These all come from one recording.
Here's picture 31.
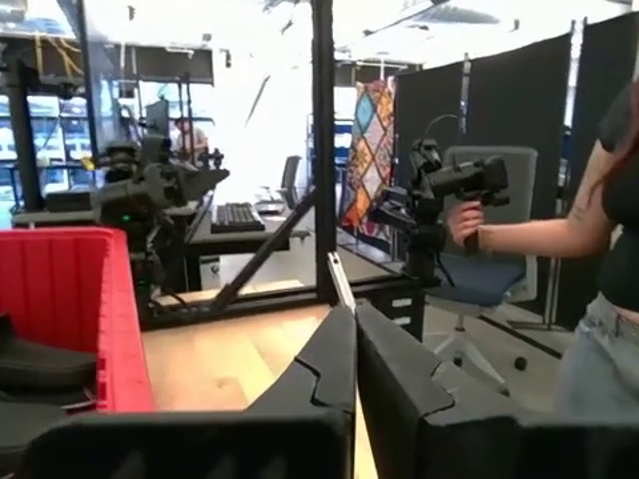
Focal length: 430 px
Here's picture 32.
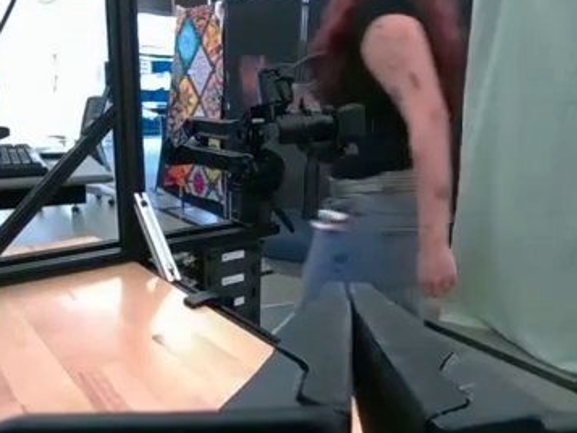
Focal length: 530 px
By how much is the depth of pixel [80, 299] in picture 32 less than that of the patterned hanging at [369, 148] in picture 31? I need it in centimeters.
321.1

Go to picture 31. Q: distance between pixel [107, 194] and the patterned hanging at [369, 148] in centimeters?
339.9

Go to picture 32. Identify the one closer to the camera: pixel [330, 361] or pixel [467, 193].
pixel [330, 361]

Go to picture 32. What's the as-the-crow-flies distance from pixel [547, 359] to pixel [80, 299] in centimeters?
184.2

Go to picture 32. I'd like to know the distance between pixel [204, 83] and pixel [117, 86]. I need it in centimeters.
301.8

